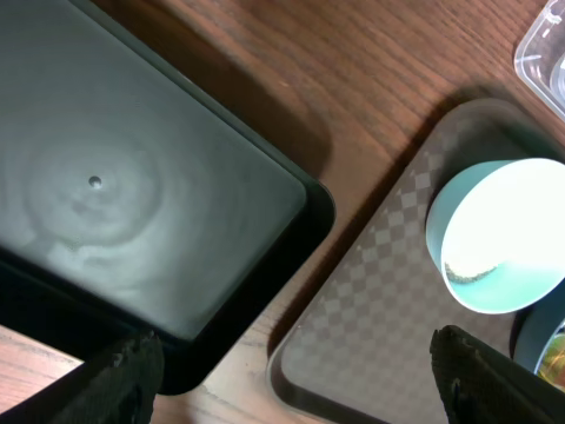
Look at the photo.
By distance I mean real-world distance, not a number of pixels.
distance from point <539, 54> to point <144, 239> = 32.0 cm
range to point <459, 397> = 8.3 cm
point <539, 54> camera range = 27.7 cm
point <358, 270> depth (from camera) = 30.9 cm
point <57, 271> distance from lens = 27.0 cm
